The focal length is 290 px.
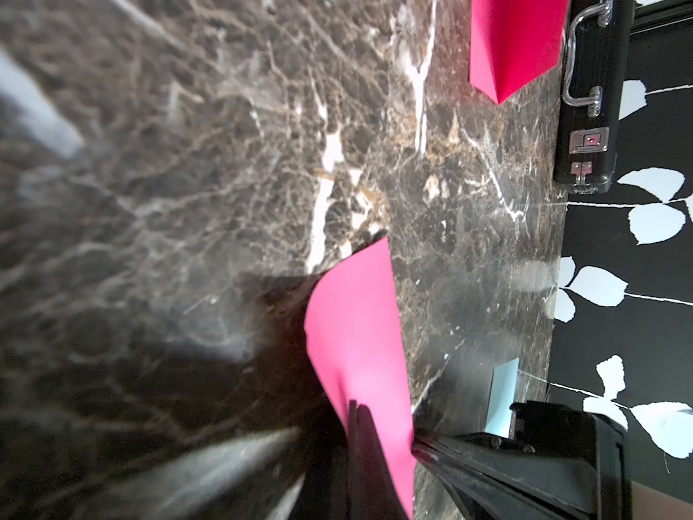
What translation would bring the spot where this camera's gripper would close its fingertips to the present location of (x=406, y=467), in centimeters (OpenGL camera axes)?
(2.6, -4.0, -3.8)

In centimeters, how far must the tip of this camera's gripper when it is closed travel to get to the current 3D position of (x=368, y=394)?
1.4

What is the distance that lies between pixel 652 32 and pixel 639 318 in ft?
1.719

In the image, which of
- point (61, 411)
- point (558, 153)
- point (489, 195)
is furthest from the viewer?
point (558, 153)

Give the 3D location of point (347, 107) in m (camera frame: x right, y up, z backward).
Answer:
(0.000, 0.043, -0.087)

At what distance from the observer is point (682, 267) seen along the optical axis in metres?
0.536

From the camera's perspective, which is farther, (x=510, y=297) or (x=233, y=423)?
(x=510, y=297)

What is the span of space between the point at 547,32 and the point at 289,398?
195 millimetres

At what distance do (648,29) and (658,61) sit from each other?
0.064 meters

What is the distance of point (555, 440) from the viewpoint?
0.538 feet

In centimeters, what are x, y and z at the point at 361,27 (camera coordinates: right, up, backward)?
(0.5, 6.7, -8.8)

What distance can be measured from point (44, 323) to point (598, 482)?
192 mm

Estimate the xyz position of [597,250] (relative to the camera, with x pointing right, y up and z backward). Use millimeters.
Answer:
(539, 20, -616)

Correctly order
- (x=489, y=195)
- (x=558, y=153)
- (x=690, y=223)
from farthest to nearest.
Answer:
(x=690, y=223), (x=558, y=153), (x=489, y=195)

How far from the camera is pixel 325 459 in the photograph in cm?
9.8

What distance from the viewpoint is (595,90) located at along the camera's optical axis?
36.2cm

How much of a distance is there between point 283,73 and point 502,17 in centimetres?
17.0

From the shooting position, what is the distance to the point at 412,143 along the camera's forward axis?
117 millimetres

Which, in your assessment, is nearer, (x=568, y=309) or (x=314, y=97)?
(x=314, y=97)

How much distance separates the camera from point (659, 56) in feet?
1.774

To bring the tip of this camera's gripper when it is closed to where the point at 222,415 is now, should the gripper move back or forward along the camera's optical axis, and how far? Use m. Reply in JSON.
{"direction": "back", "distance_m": 0.028}

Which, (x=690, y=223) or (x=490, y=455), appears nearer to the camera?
(x=490, y=455)

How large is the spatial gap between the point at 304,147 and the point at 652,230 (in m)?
0.778

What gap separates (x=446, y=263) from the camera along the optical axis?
15.5cm

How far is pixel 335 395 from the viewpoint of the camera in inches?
3.55

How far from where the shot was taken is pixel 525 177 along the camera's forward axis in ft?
0.907

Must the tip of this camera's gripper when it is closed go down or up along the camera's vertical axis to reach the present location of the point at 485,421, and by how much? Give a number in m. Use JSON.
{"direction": "down", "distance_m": 0.084}
